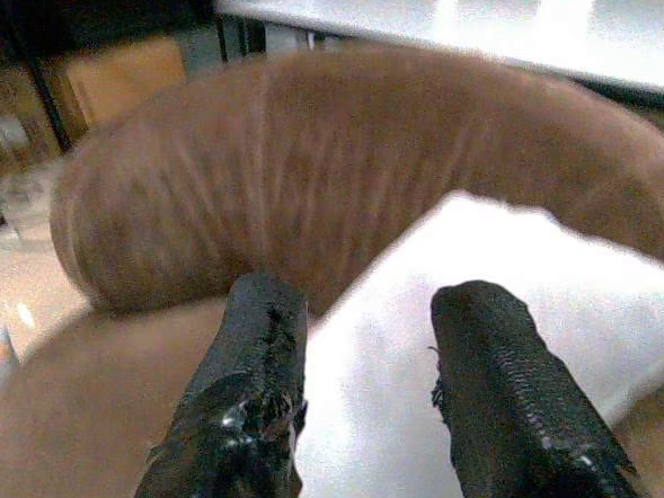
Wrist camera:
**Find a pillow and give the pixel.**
(x=480, y=256)

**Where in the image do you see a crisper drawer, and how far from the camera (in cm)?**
I can't spot any crisper drawer.

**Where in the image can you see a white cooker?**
No white cooker in view, so I can't say.

